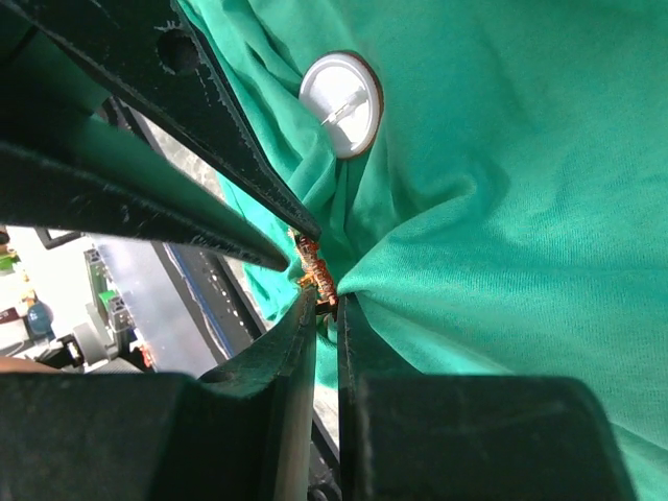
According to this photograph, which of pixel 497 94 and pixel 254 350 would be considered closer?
pixel 254 350

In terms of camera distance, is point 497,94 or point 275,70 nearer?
point 497,94

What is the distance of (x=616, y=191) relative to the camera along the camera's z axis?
0.11 metres

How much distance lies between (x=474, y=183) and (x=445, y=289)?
3.6 centimetres

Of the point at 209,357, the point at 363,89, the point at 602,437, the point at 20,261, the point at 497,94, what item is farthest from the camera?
the point at 20,261

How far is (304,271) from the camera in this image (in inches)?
6.43

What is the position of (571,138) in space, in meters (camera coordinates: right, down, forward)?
(0.063, -0.030, 0.113)

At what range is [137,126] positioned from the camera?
394 mm

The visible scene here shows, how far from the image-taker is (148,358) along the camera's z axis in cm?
78.3

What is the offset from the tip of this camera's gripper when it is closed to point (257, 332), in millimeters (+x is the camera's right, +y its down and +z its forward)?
(-67, 53, 200)

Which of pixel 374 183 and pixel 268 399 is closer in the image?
pixel 268 399

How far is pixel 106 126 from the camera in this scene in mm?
110

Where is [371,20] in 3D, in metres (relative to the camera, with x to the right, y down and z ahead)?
(0.010, -0.078, 0.139)

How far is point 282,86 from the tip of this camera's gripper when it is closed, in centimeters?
9.9

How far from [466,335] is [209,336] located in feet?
1.16

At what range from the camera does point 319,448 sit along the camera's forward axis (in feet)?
1.08

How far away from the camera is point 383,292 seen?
0.13 meters

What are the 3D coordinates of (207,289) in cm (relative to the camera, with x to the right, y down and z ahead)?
(-13.0, 4.0, 39.3)

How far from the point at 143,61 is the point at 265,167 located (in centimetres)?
4.2

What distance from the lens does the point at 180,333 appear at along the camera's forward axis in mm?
531

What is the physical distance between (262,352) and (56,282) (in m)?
2.48

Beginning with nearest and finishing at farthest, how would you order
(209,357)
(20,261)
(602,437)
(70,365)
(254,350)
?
(602,437)
(254,350)
(209,357)
(70,365)
(20,261)

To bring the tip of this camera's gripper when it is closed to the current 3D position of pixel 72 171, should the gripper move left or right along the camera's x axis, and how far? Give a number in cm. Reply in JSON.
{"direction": "left", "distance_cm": 4.8}

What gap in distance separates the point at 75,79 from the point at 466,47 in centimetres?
10.9

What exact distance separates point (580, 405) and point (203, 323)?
17.06 inches

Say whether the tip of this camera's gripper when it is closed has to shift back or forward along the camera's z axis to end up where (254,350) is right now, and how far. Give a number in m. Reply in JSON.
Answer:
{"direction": "back", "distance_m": 0.058}

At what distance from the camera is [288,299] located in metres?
0.26
